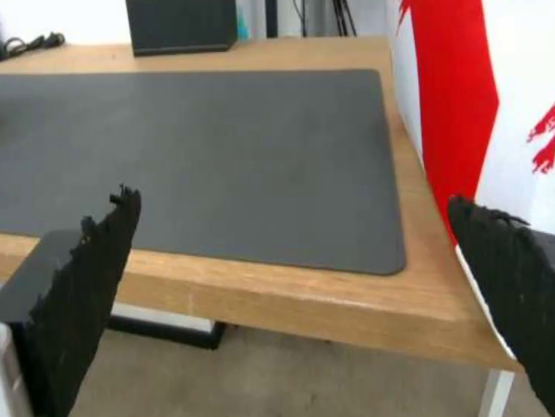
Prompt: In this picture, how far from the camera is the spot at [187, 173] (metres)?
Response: Close to 0.340m.

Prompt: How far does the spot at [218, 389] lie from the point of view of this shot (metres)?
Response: The camera is 1.117m from the spot at [218, 389].

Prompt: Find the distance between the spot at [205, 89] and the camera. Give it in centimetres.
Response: About 53.8cm.

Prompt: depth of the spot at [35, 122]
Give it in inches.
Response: The spot at [35, 122] sits about 18.3in away.

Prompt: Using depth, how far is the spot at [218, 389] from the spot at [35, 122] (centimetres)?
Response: Looks like 83.3cm.

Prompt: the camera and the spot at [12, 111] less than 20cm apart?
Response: No.

